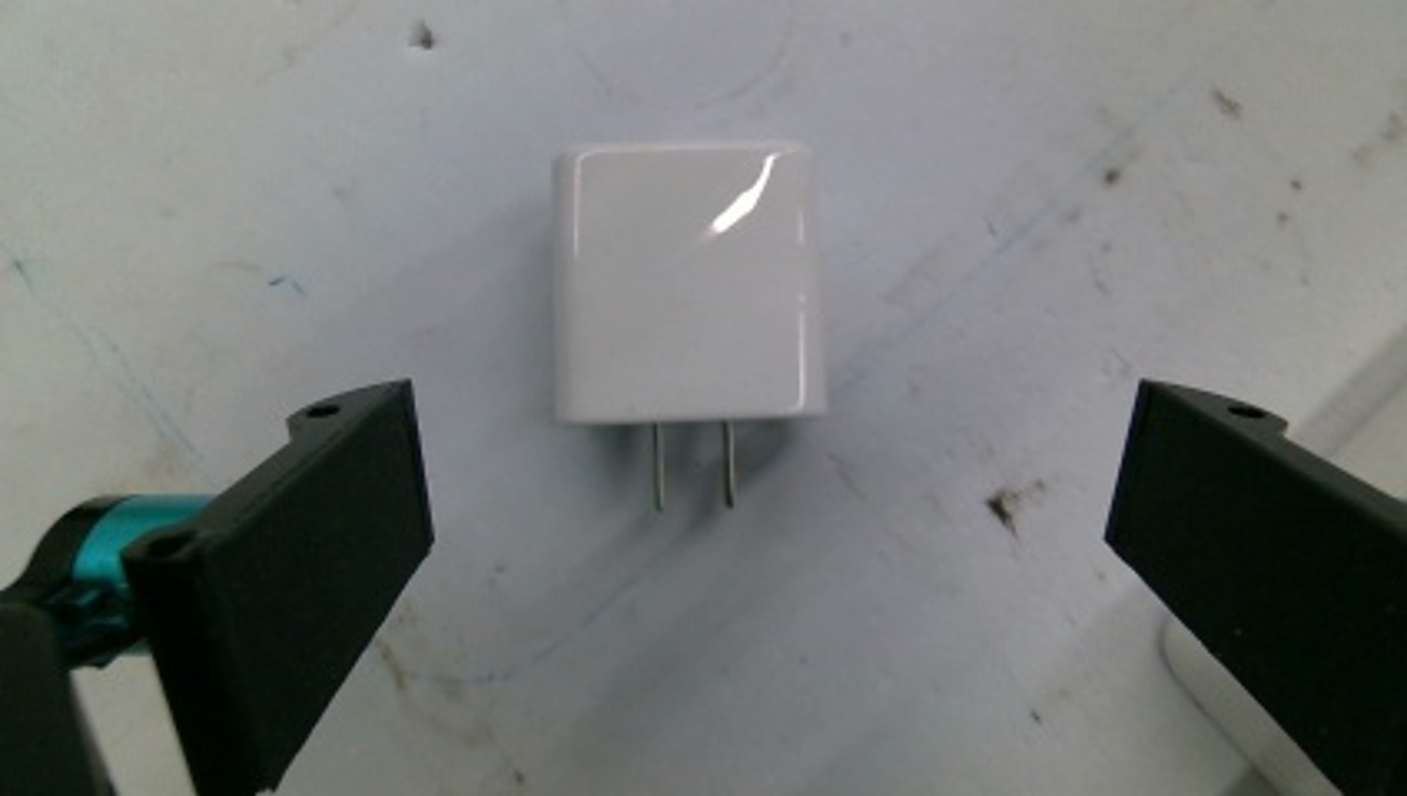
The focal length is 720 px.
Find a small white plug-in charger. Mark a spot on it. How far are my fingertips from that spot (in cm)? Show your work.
Where the fingertips would meet: at (765, 445), depth ≈ 11.4 cm
Small white plug-in charger: at (685, 227), depth ≈ 11.7 cm
Ahead = object depth - fingertip depth = 11.7 - 11.4 = 0.3 cm
Right of the fingertips ≈ -1.3 cm
Down from the fingertips ≈ -3.5 cm
Total distance = √(ahead² + right² + down²) = √(0.3² + (-1.3)² + (-3.5)²) = 3.7 cm
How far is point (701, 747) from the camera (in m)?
0.14
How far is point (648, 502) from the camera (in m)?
0.14
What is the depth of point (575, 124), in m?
0.15
